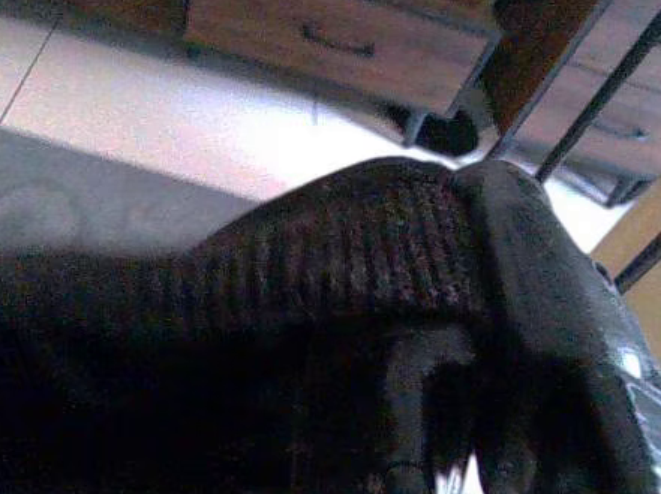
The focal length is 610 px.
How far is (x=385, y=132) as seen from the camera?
131.5cm

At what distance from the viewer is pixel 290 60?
108.4 cm

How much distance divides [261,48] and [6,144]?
61.1 centimetres

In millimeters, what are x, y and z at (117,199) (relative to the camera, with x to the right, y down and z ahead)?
(-185, -41, 526)

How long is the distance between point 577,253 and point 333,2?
101.0 cm

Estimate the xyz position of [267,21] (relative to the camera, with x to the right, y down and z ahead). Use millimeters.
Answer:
(-110, -389, 1025)

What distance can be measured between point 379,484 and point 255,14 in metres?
1.042

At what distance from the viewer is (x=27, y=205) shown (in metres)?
0.493

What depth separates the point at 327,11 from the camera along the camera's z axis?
100.8 centimetres

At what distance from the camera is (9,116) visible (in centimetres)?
101.0

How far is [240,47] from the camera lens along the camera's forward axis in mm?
1063

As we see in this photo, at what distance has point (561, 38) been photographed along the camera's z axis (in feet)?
3.513

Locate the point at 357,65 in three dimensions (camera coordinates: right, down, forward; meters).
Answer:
(0.048, -0.333, 1.090)

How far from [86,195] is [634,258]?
0.640m

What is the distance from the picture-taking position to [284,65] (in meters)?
1.090

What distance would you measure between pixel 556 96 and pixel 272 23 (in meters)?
0.551

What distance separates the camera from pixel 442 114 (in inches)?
46.36
